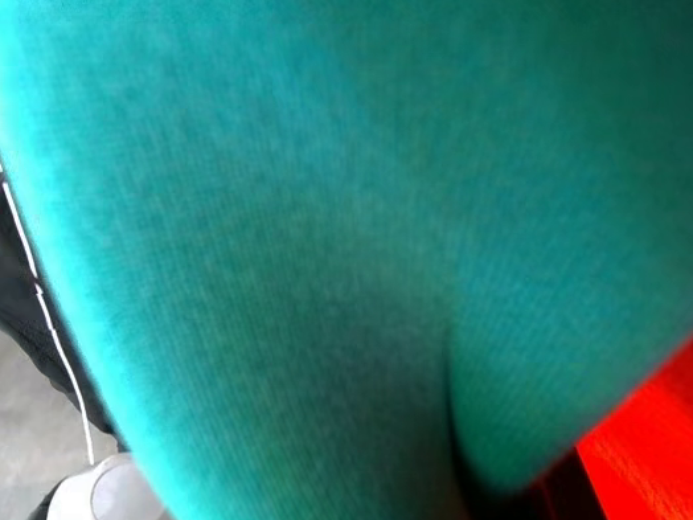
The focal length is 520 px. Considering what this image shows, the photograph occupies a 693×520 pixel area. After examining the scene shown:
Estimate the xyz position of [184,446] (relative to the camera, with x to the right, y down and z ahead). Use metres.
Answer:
(-0.017, 0.020, 0.055)

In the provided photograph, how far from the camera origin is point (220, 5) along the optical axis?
0.051 meters

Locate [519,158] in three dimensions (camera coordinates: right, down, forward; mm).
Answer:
(18, -10, 53)

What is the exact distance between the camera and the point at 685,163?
0.054 m

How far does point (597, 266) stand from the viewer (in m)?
0.055

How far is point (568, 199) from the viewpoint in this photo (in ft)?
0.176

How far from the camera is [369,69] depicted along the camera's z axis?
0.170ft

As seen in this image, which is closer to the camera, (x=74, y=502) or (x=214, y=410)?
(x=214, y=410)

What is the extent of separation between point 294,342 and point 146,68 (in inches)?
1.22

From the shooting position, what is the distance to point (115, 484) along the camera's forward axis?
31.8 cm

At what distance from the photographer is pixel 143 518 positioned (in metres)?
0.318

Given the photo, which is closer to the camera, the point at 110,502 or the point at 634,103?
the point at 634,103

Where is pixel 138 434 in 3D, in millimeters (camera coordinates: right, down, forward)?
(-23, 19, 56)

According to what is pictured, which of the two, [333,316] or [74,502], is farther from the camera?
[74,502]

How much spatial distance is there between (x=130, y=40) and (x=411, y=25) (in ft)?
0.090

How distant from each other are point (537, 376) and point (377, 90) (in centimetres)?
3.5

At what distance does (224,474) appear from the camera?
0.181ft

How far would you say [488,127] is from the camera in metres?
0.053

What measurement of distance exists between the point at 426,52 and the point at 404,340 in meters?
0.030

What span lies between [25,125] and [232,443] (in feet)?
0.125
